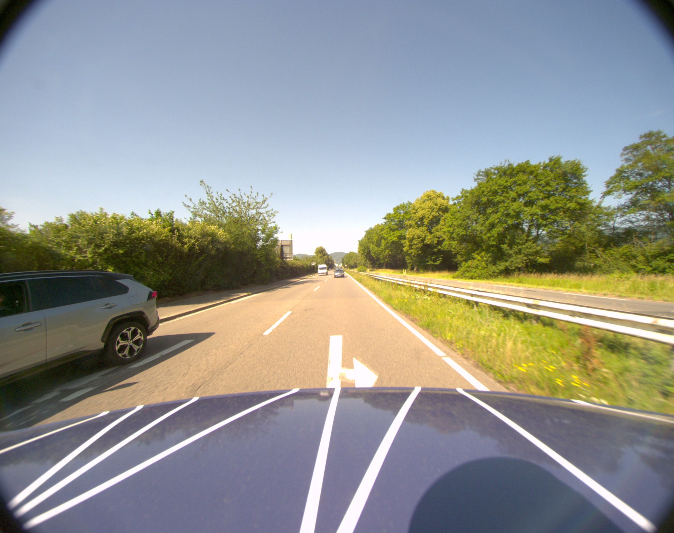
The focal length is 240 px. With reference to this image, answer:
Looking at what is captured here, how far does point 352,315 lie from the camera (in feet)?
33.7

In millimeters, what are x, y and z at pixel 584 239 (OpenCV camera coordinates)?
(21118, -2514, 20258)

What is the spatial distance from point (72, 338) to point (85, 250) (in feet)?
25.0

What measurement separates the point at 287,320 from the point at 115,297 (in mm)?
4358

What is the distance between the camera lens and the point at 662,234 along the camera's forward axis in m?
21.2

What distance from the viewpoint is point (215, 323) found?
8.09 metres

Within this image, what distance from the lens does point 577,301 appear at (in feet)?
52.0

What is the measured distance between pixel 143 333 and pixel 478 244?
31.1 m

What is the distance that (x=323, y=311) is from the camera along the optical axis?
9.31 meters

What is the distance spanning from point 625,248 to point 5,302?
129 ft

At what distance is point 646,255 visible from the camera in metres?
21.0

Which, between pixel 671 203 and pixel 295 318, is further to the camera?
pixel 671 203

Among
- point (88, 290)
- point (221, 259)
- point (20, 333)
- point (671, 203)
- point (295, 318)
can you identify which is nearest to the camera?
point (20, 333)

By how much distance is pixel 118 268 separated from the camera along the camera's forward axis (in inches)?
373

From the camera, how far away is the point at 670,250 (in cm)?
1834

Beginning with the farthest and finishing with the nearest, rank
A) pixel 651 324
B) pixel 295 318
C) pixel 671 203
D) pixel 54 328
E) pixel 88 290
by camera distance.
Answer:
pixel 671 203 > pixel 651 324 > pixel 295 318 > pixel 88 290 > pixel 54 328

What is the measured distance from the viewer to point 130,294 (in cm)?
450

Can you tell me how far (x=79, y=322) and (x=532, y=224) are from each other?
33145mm

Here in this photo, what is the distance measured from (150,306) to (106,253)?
6.63 meters

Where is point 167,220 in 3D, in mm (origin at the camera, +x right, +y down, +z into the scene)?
(-9817, -2782, 13561)

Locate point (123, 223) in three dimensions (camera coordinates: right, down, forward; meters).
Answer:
(-8.83, -1.85, 9.72)

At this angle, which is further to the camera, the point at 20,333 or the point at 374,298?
the point at 374,298

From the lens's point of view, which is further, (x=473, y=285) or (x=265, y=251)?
(x=473, y=285)
